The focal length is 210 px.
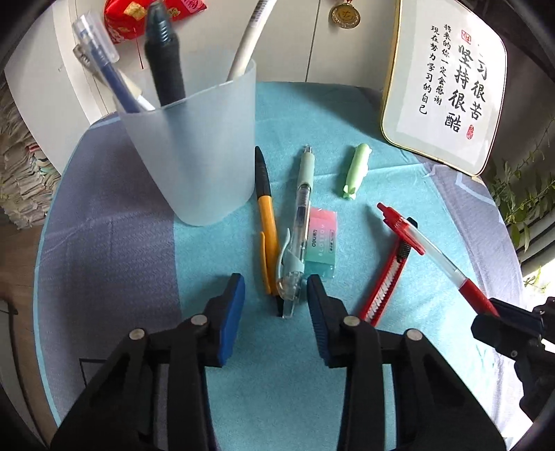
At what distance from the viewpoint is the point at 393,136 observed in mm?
196

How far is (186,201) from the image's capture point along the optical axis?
118 mm

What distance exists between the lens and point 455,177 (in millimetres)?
196

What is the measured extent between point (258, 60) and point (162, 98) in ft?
1.48

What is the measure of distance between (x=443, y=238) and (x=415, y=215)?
0.125 feet

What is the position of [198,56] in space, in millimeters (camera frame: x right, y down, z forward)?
(-48, -102, 90)

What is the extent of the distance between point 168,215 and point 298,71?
1.534 ft

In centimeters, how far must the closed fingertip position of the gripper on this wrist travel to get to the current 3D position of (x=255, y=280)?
1.5

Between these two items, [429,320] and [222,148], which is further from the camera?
[429,320]

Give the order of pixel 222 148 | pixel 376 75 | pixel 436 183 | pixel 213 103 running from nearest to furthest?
pixel 213 103 < pixel 222 148 < pixel 436 183 < pixel 376 75

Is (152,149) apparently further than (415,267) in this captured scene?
No

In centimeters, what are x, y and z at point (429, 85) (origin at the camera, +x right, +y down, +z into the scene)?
(16.7, -15.5, 15.0)

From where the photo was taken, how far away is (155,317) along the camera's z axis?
0.11 meters

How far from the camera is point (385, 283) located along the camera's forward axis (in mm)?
128

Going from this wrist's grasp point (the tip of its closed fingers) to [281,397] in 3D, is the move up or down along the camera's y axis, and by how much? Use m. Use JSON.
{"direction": "down", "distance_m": 0.066}

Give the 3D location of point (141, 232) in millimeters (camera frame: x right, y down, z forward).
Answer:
(-101, 5, 134)

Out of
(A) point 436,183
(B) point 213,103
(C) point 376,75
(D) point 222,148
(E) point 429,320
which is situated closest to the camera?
(B) point 213,103

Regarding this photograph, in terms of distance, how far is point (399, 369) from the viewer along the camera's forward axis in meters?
0.06

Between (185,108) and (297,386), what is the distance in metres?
0.15

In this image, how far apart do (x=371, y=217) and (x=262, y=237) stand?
88 mm

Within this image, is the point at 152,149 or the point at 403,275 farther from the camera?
the point at 403,275

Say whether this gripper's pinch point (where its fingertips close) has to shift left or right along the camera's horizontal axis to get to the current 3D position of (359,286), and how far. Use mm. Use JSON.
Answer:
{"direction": "right", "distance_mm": 54}

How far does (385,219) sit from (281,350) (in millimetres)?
118

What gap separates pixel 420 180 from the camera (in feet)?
0.60

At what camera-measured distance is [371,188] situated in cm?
17.0

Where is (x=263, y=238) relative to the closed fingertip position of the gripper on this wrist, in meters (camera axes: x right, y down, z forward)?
(-0.009, -0.027, 0.004)

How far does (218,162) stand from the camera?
0.334ft
